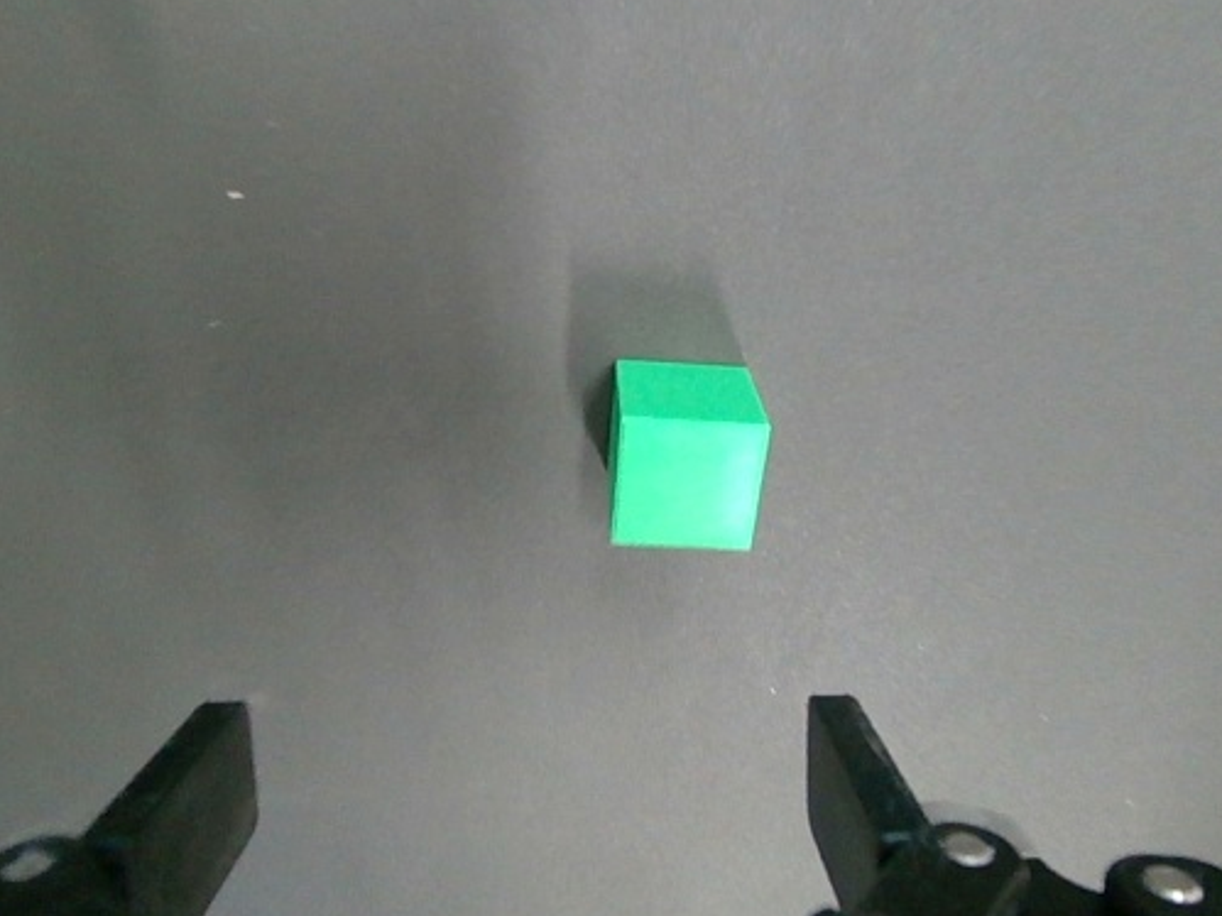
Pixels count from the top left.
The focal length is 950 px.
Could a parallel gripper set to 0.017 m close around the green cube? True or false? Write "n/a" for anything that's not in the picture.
false

